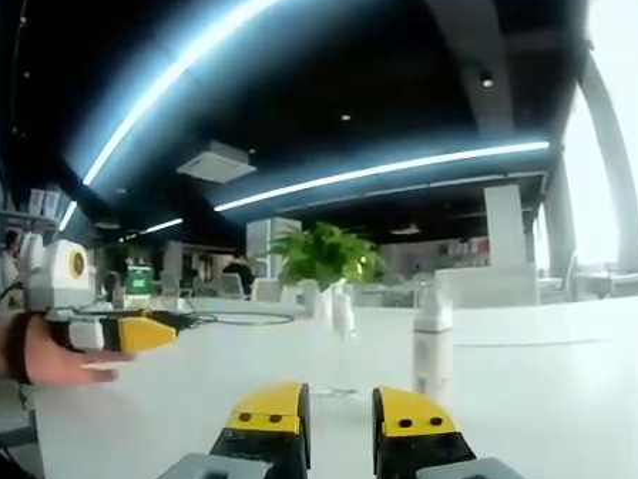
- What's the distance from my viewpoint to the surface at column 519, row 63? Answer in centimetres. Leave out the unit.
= 198.1
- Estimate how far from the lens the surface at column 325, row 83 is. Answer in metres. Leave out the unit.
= 2.642
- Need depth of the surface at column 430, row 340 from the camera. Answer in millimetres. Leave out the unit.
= 230
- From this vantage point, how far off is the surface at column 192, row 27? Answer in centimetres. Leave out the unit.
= 182.4
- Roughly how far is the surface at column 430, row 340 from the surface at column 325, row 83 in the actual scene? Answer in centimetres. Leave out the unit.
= 288.5
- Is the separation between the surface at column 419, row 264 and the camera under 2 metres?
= no
